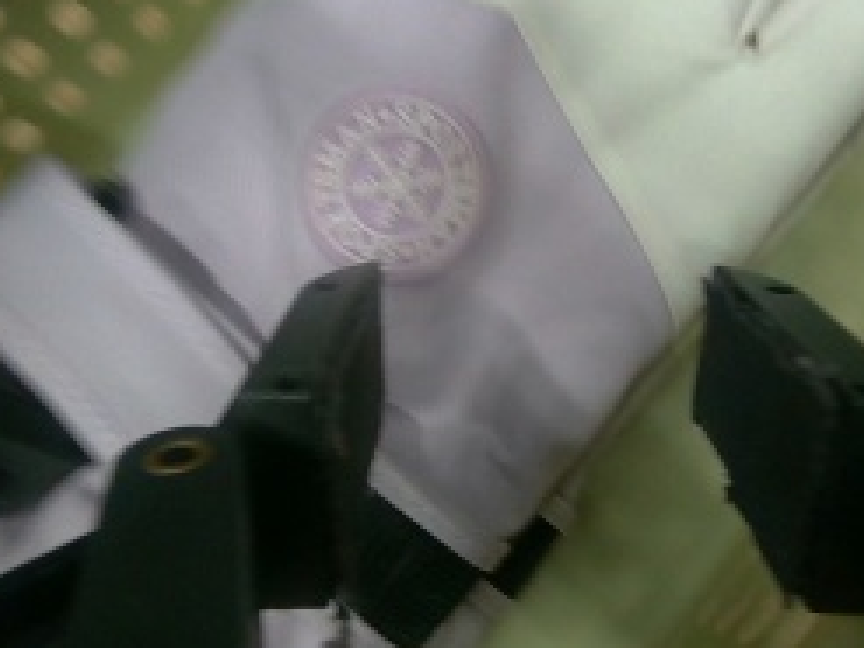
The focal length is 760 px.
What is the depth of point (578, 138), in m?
0.103
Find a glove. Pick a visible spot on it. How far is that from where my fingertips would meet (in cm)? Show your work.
Where the fingertips would meet: pixel (527, 338), depth ~ 11.2 cm
Glove: pixel (459, 208), depth ~ 9.9 cm
Ahead = object depth - fingertip depth = 9.9 - 11.2 = -1.3 cm
Right of the fingertips ~ -1.0 cm
Down from the fingertips ~ -1.8 cm
Straight-line distance = sqrt(ahead**2 + right**2 + down**2) = sqrt((-1.3)**2 + (-1.0)**2 + (-1.8)**2) = 2.4 cm
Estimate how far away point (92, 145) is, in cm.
20.9
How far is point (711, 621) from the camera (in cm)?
14.3
